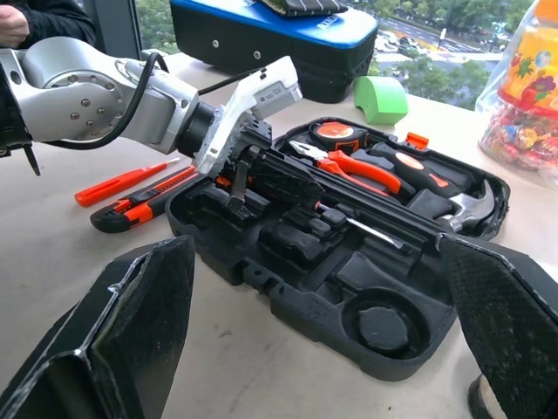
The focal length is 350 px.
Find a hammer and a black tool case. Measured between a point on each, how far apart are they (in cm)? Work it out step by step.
Hammer: pixel (473, 209), depth ≈ 32.8 cm
Black tool case: pixel (315, 47), depth ≈ 49.9 cm
Difference in the image plane ≈ 27.1 cm
Depth difference = 49.9 - 32.8 = 17.1 cm
Distance = √(difference in the image plane² + depth difference²) = √(27.1² + 17.1²) = 32.0 cm
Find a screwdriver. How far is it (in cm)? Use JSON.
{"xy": [119, 183], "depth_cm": 34.4}
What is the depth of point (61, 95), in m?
0.221
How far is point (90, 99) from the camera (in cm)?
23.2
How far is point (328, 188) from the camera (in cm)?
33.2
